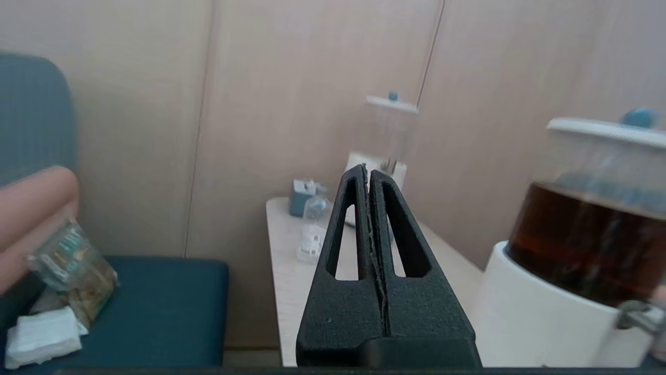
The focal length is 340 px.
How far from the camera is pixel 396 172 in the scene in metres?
1.115

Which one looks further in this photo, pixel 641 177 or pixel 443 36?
pixel 443 36

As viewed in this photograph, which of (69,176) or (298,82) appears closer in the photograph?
(69,176)

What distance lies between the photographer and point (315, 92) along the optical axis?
1.270 m

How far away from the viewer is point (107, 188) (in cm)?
117.9

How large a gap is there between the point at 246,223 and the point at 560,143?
1.131 metres

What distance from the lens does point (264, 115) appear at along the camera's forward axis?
124.9 cm

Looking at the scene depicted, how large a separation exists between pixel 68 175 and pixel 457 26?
4.663 feet

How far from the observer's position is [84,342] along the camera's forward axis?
82.8 cm

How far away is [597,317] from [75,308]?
1.093 meters

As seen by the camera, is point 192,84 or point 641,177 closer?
point 641,177

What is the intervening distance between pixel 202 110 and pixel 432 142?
35.97 inches

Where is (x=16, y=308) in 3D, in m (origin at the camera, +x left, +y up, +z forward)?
(0.788, -0.293, 0.836)

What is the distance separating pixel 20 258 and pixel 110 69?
2.021 feet

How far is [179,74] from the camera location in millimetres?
1133

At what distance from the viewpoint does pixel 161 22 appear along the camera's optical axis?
107.3 cm

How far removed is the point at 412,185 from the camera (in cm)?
146.8

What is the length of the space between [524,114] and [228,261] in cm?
143.8

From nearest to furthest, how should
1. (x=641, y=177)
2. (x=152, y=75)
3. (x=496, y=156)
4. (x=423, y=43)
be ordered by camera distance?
1. (x=641, y=177)
2. (x=152, y=75)
3. (x=423, y=43)
4. (x=496, y=156)

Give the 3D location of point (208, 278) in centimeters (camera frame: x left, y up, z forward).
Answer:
(45.0, -31.3, 121.2)

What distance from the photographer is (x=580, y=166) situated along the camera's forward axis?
434mm

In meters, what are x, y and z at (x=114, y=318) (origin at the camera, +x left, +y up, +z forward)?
(0.606, -0.353, 0.929)

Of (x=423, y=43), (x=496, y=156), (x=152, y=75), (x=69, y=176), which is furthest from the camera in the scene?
(x=496, y=156)
